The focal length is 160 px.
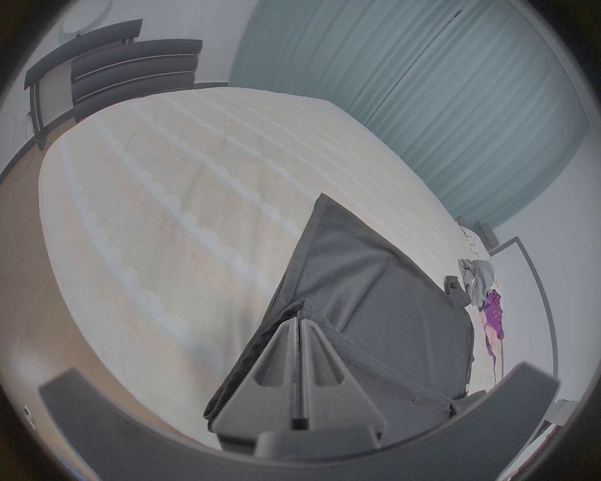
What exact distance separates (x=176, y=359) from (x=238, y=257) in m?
0.103

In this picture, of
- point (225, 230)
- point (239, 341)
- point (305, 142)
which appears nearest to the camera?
point (239, 341)

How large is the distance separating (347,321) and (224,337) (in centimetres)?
12.4

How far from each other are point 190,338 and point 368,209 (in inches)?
13.26

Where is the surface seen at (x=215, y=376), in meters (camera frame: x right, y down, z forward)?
(-0.065, 0.105, 0.093)

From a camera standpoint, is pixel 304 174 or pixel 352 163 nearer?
pixel 304 174

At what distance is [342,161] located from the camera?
0.377 meters

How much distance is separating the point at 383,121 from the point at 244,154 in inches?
56.95

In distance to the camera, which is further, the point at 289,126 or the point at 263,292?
the point at 289,126

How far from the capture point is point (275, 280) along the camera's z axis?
0.514 feet

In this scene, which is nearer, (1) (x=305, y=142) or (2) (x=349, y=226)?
(2) (x=349, y=226)

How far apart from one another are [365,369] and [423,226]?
0.485 metres

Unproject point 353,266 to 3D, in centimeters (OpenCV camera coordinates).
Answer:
(7.1, 3.3, 20.7)

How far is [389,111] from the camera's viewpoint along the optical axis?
100.4cm

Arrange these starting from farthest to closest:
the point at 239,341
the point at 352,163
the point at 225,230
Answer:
the point at 352,163
the point at 225,230
the point at 239,341

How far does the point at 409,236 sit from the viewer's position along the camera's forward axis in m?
0.349

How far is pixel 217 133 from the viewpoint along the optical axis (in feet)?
0.744

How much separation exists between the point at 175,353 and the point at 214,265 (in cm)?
8.1

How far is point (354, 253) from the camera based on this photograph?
8.56 inches

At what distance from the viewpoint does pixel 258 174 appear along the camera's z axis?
0.217m

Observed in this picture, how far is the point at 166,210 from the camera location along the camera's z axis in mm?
134

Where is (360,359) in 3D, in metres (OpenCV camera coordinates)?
(0.062, 0.121, 0.138)

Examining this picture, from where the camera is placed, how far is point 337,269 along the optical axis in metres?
0.192
